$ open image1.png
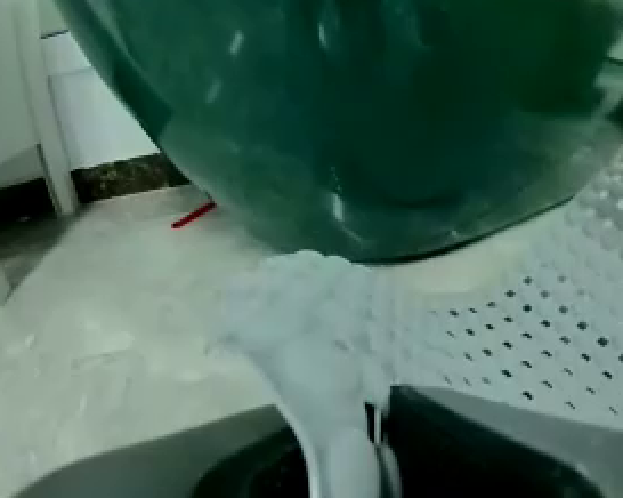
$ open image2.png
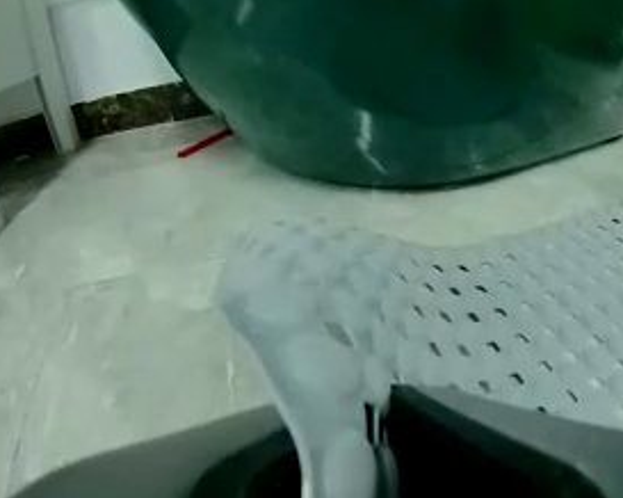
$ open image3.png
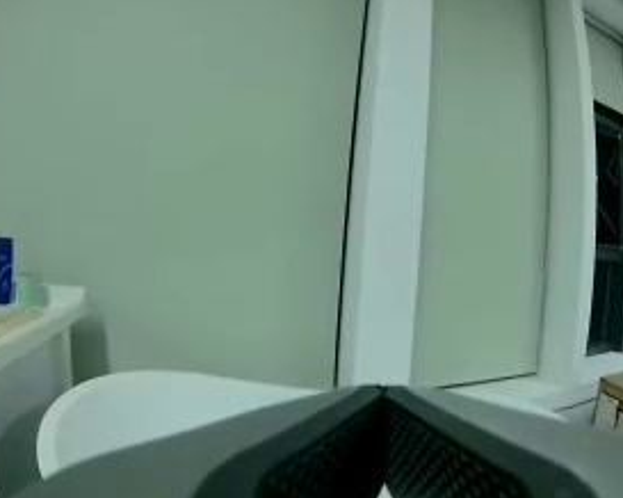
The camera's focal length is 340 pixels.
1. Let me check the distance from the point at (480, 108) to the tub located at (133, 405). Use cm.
154.1
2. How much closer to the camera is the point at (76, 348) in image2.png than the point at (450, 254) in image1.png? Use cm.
19.4
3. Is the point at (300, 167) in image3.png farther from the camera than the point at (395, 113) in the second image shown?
Yes.
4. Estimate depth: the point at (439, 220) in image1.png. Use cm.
42.1
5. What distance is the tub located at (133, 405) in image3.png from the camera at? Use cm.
78.2
